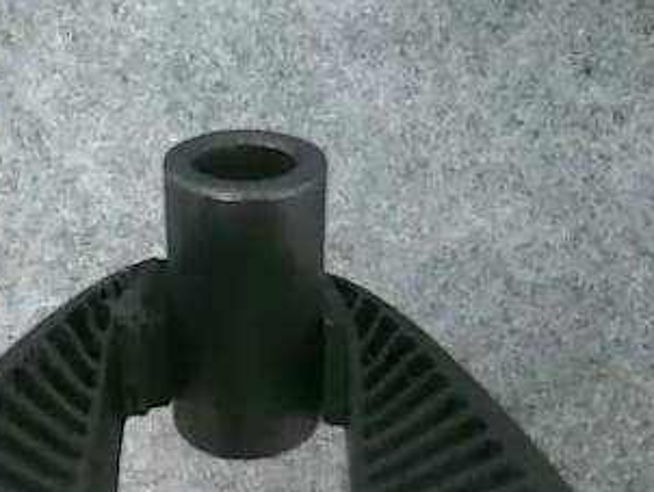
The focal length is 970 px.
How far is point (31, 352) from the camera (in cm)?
11.0
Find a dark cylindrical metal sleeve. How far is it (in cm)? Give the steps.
Location: (254, 276)
Edge pixels: (244, 130), (250, 455)
Span in the image = √((250 − 244)² + (455 − 130)²) = 325 px
True span ≈ 4.2 cm
Depth = focal length × true span / span in the image = 970 × 4.2 / 325 = 12.5 cm
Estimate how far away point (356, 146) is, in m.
0.235
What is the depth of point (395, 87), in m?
0.233
